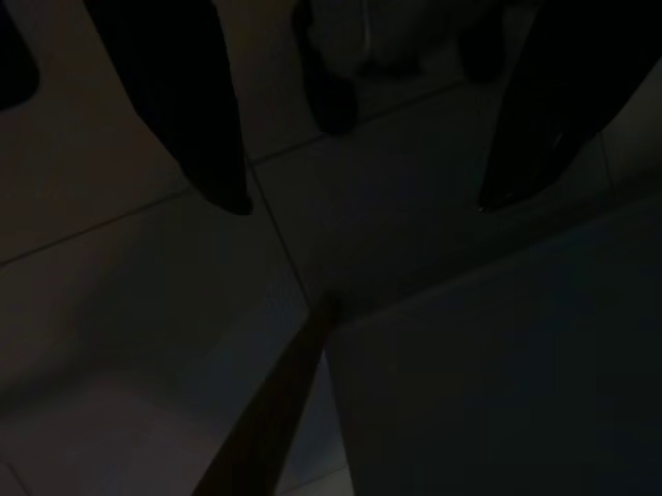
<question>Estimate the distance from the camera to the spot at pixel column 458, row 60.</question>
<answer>64.2 centimeters.</answer>
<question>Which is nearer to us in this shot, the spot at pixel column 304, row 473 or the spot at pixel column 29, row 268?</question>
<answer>The spot at pixel column 29, row 268.</answer>
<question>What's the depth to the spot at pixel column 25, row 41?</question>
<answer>59.1 centimeters.</answer>
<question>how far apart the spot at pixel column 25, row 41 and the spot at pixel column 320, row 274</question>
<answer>55.9 centimeters.</answer>
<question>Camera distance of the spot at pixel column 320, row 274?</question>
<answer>71.1 centimeters.</answer>
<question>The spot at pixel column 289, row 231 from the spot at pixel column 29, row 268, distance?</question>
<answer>44.1 centimeters.</answer>
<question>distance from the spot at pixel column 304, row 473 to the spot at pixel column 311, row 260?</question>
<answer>44.9 centimeters.</answer>
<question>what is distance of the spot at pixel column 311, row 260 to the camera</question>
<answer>70.5 centimeters.</answer>
